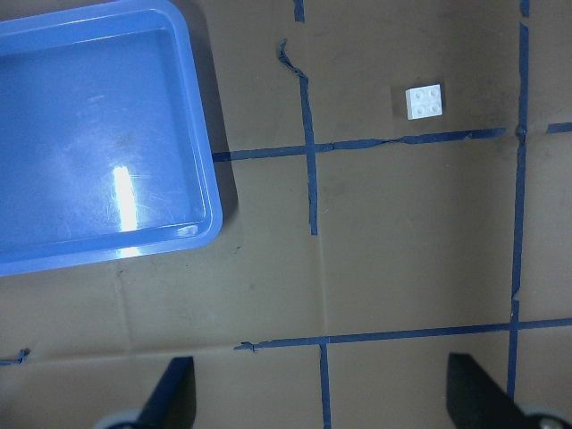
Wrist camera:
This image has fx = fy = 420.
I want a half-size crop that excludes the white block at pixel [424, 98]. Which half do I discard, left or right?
right

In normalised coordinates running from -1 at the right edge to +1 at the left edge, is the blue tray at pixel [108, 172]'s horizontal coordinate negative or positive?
positive

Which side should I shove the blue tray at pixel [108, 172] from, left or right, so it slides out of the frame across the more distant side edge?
left

